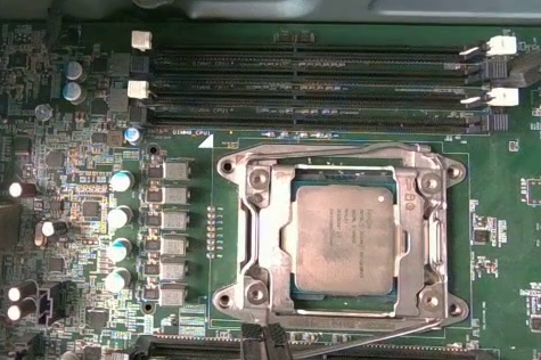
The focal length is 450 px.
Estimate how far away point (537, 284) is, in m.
0.181
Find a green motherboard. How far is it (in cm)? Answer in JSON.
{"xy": [511, 252], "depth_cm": 18.3}
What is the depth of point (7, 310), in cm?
19.2
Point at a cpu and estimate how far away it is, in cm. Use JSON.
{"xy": [343, 239], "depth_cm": 17.9}
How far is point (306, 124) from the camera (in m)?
0.190
